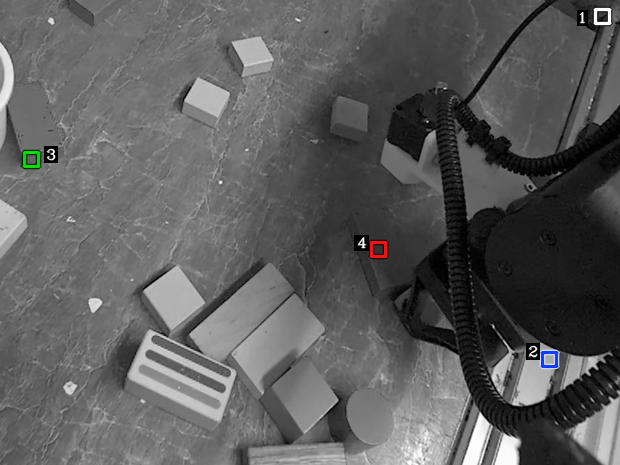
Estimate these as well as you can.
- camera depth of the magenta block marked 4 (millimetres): 427
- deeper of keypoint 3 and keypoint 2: keypoint 2
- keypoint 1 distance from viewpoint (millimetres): 716
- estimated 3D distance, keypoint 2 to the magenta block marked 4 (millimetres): 148
